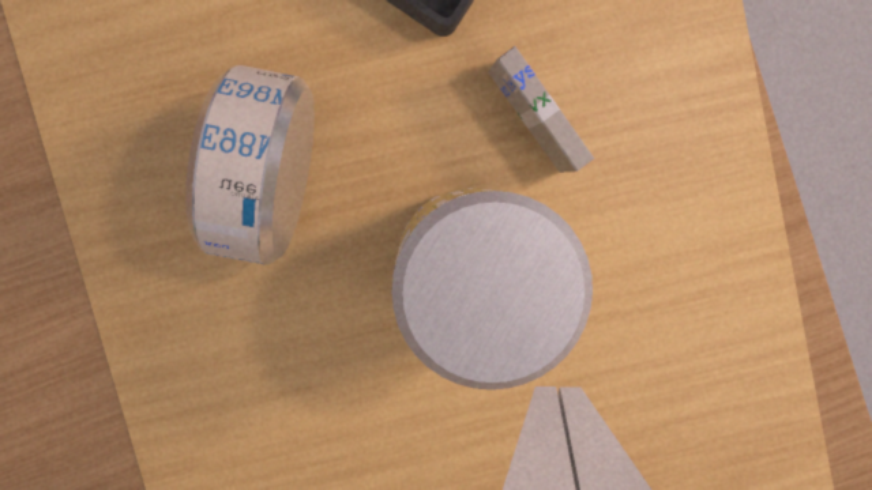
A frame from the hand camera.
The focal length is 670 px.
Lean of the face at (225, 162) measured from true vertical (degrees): 89 deg
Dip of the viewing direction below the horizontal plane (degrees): 84 deg
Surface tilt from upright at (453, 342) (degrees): 90 deg
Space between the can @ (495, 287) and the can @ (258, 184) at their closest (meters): 0.052 m
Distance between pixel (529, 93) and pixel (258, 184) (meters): 0.130 m
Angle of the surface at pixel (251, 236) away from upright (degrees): 50 deg
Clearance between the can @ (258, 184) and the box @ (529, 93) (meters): 0.086 m
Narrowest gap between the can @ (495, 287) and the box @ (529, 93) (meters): 0.028 m
